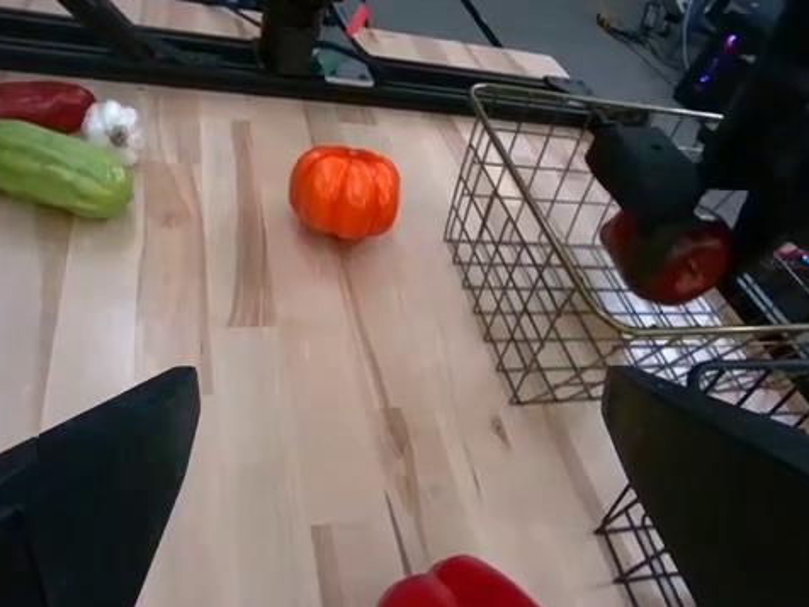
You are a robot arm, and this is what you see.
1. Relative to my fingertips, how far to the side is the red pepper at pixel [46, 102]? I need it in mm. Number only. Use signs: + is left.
248
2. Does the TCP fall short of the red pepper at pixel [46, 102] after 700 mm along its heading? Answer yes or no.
No.
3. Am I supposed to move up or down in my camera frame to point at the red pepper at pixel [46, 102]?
up
